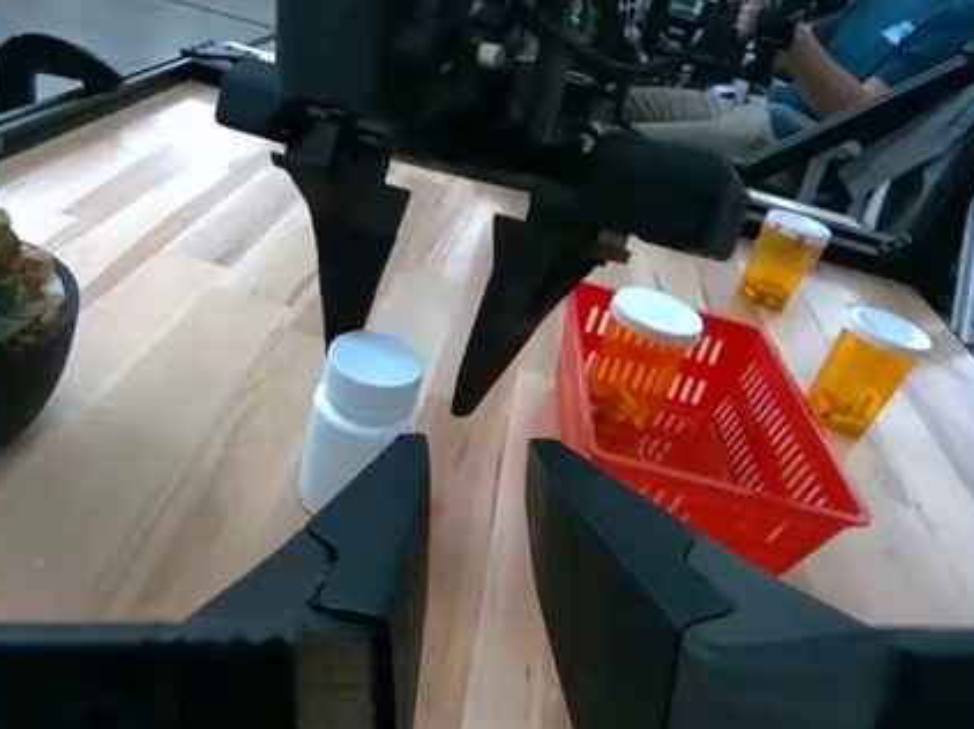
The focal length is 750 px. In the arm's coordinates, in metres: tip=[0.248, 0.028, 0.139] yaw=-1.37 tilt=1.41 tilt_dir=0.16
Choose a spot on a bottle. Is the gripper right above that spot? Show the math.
Bottle: at (361, 414)
Spot straight below the gripper: below the image
Offset right in the image ≈ -0.012 m
Offset up in the image ≈ 0.139 m
Image right, in the arm's axes = (cos(yaw), sin(yaw)) = (cos(-1.37), sin(-1.37)) = (0.199, -0.980)
Image up, in the arm's axes = (-sin(yaw), cos(yaw)) = (0.980, 0.199)
Move = offset right × image right + offset up × image up = -0.012 × (0.199, -0.980) + 0.139 × (0.980, 0.199) = (0.134, 0.039) m
Target = tip + move = (0.248, 0.028) + (0.134, 0.039) = (0.382, 0.067) m
Distance to move = √(0.134² + 0.039²) = 0.140 m
Lined up (within 0.02 m)? 0.140 ≥ 0.02, so no
